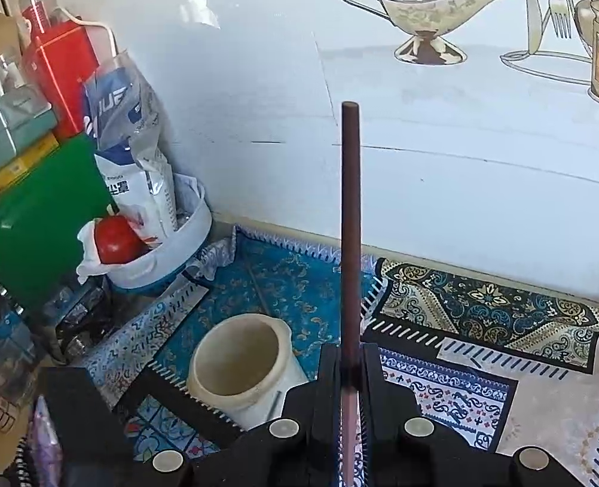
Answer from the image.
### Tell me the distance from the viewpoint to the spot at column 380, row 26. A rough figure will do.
~0.25 m.

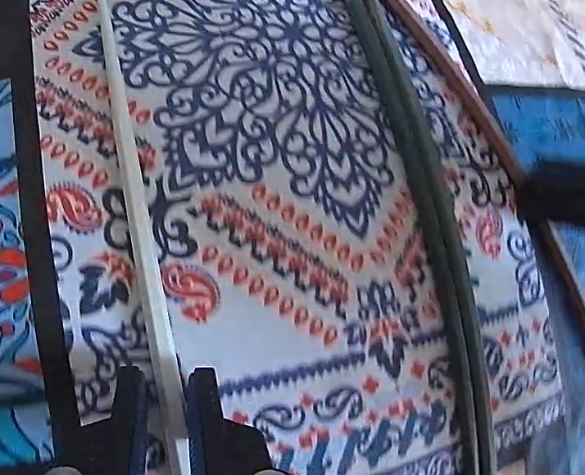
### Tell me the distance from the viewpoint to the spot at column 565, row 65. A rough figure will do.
~0.23 m.

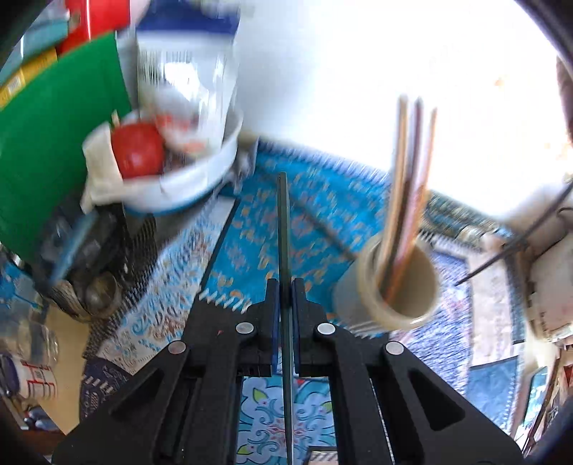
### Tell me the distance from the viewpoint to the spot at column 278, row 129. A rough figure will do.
~0.32 m.

